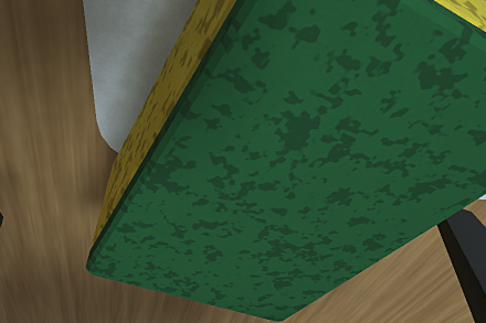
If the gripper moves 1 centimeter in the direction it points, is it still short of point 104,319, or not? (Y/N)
Y
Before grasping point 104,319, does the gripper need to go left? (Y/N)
Y
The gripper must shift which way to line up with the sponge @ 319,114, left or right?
right
